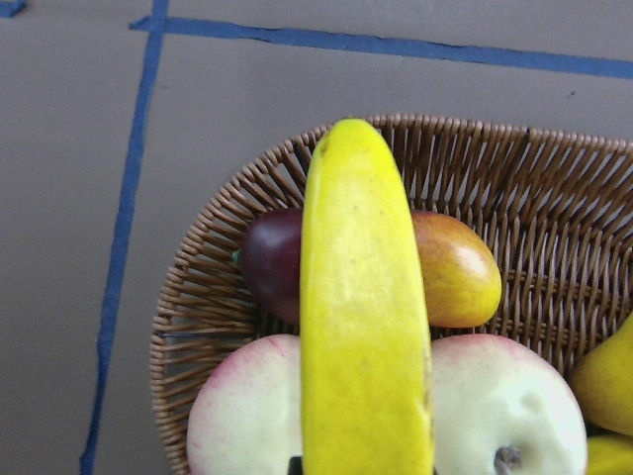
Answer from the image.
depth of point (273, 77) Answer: About 0.266 m from the camera.
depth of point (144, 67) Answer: About 0.271 m from the camera.
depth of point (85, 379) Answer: About 0.262 m from the camera.
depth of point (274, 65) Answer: About 0.266 m from the camera.
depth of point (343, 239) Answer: About 0.114 m from the camera.
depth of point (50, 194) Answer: About 0.271 m from the camera.
